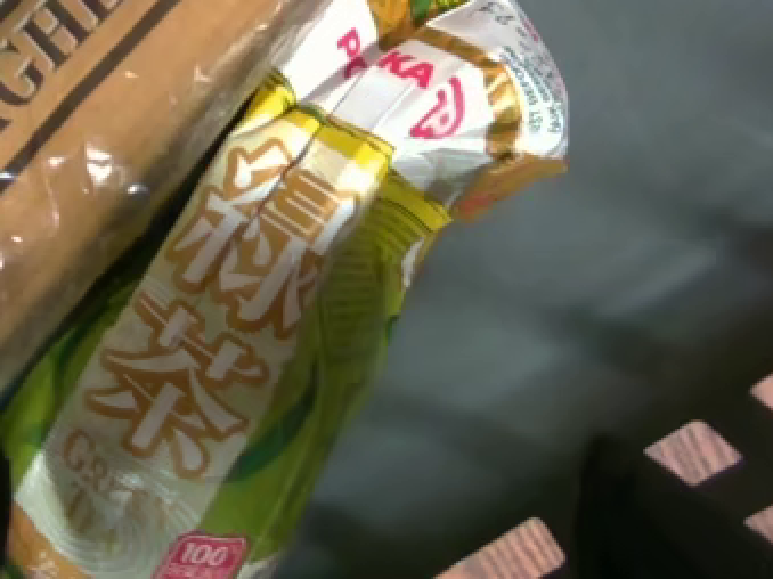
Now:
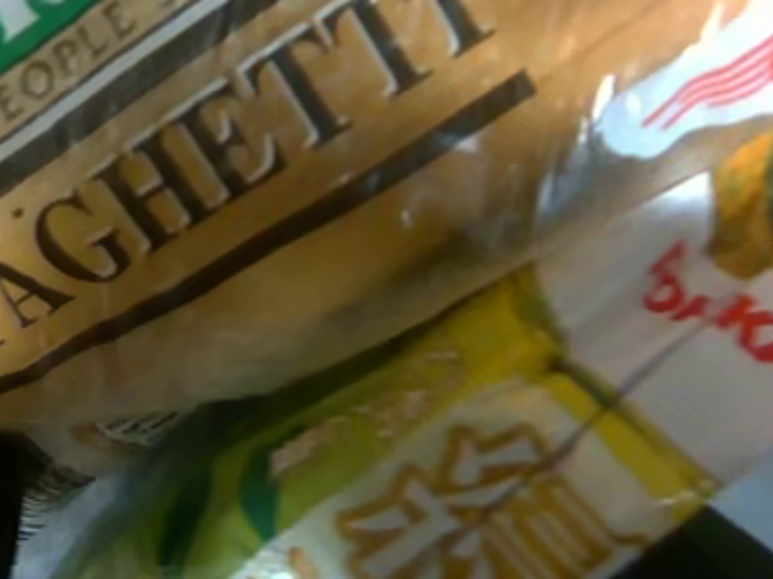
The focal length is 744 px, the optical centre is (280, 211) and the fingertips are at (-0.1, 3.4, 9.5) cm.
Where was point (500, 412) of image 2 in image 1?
[259, 135]
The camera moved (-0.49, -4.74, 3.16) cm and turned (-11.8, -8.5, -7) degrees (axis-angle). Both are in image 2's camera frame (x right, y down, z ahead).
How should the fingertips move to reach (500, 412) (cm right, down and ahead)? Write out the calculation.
In image 1: (259, 135)
Lens distortion: small
Corrected for the turn = (259, 135) rotated by (11.8, 8.5, 7) degrees = (391, -22)
Shift in y = -22 - 412 = -434 px
Pixels from centre = -22 - 211 = -233 px
Depth = (focal length * move down - pixels from centre * move ahead) / shift = (744 * (-4.74) - (-233) * 3.16) / (-434) = (-3526.56 - (-736.28)) / (-434) = -2790.28 / (-434) = 6.4 cm
Right of the camera = (x - centre x) * depth / focal length = (500 - 280) * 6.4 / 744 = 1.9 cm
Down from the camera = (y - centre y) * depth / focal length = (412 - 211) * 6.4 / 744 = 1.7 cm
From the fingertips = (right, down, depth) - fingertips = (1.9, 1.7, 6.4) - (-0.1, 3.4, 9.5) = (2.0, -1.7, -3.1) cm
Would the fingertips close on that exact spot? no
